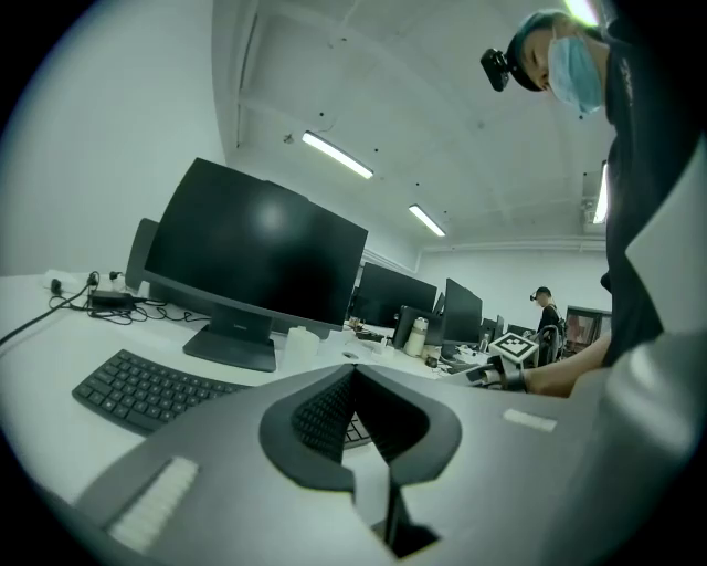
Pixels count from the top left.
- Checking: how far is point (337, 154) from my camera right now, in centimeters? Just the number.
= 207
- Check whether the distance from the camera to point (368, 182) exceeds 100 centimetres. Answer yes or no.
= yes
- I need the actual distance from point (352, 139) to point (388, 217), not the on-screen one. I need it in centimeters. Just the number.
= 225
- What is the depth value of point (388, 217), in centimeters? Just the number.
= 425
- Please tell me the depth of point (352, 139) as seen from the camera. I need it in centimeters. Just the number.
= 232
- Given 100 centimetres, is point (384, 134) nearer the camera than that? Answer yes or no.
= no
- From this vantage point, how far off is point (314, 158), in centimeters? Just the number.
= 287
